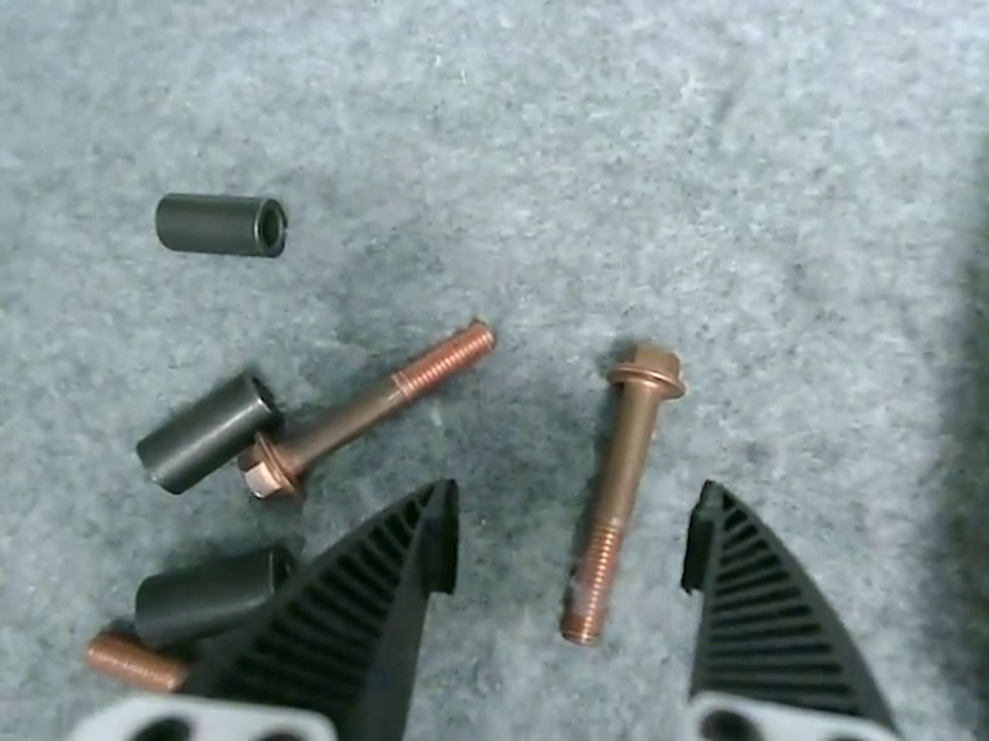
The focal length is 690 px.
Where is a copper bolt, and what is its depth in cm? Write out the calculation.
Pixel: (651, 374)
Edge pixels: (562, 627), (659, 348)
Apparent span = sqrt((659 - 562)^2 + (627 - 348)^2) = 295 px
Actual span: about 7.0 cm
Depth = focal length * actual span / apparent span = 690 * 7.0 / 295 = 16.4 cm
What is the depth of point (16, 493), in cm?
19.0
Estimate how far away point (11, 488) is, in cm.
19.0
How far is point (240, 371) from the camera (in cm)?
19.7
